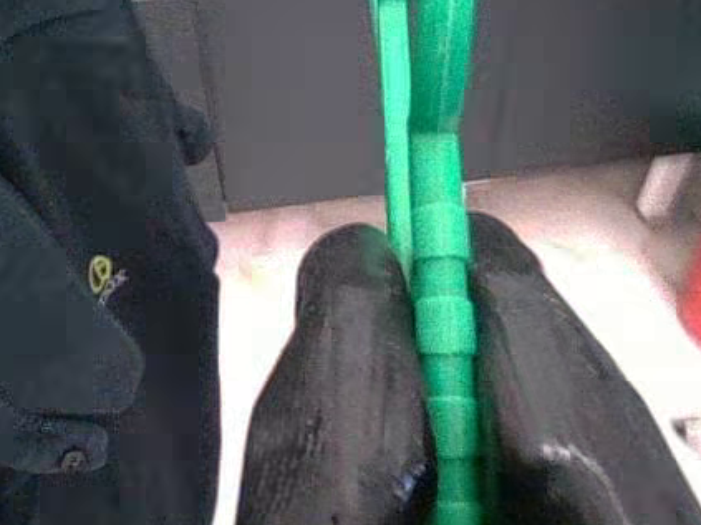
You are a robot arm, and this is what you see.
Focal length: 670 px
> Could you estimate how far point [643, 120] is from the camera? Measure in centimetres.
92.1 centimetres
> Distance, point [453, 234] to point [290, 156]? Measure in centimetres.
79.4 centimetres
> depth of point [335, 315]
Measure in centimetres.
6.8 centimetres
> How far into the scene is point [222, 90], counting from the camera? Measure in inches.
30.7 inches
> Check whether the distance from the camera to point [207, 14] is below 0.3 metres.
No
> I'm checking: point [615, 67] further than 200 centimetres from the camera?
No
